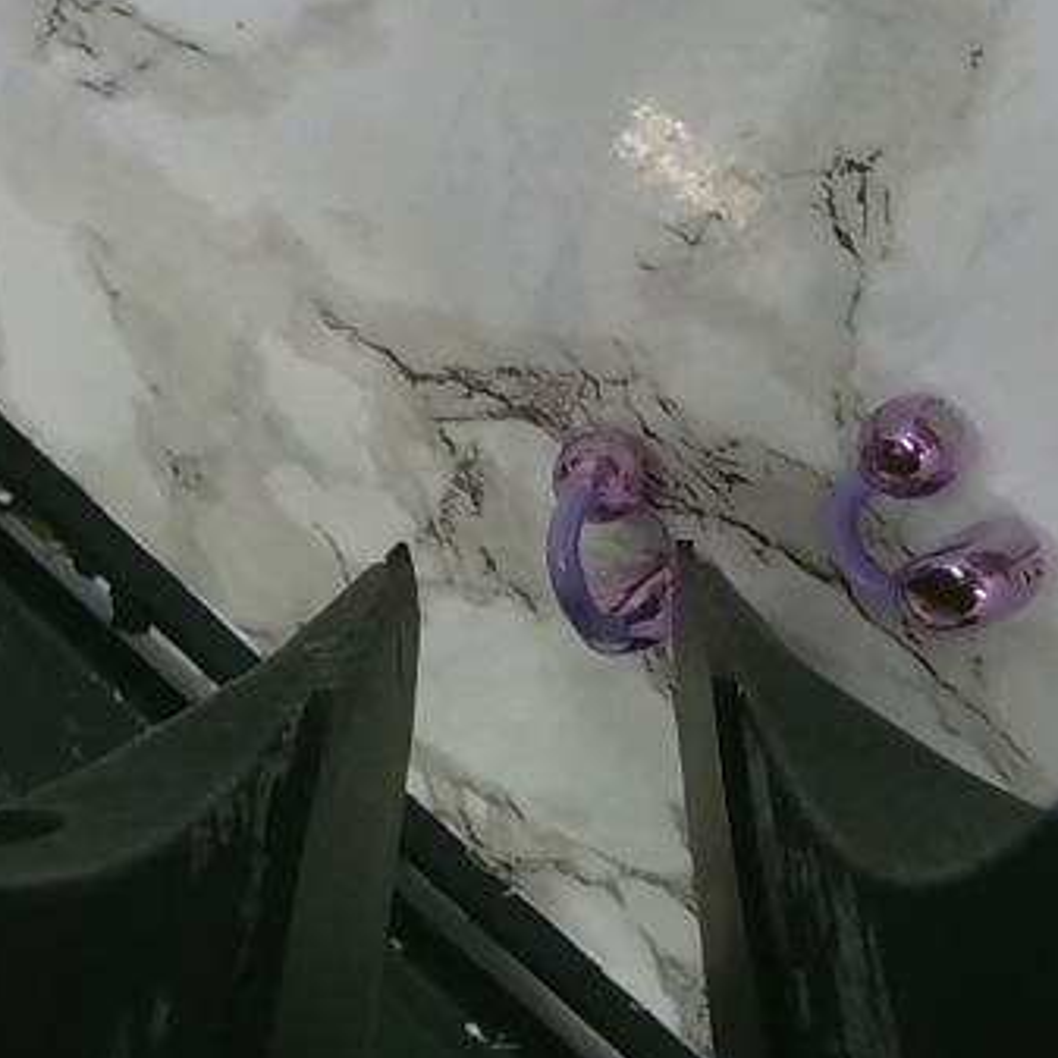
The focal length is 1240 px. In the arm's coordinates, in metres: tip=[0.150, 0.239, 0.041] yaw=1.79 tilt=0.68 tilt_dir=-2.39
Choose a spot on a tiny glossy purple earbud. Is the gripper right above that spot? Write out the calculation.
Tiny glossy purple earbud: pixel (984, 576)
Where the gripper would land: (572, 562)
Gap right in the image ≈ 0.050 m
Gap up in the image ≈ 0.003 m
Image right, in the arm's axes = (cos(yaw), sin(yaw)) = (cos(1.79), sin(1.79)) = (-0.217, 0.976)
Image up, in the arm's axes = (-sin(yaw), cos(yaw)) = (-0.976, -0.217)
Move = gap right · image right + gap up · image up = 0.050 · (-0.217, 0.976) + 0.003 · (-0.976, -0.217) = (-0.014, 0.048) m
Goal = tip + move = (0.150, 0.239) + (-0.014, 0.048) = (0.136, 0.287) m
Distance to move = √((-0.014)² + 0.048²) = 0.050 m
Lined up (within 0.02 m)? 0.050 ≥ 0.02, so no
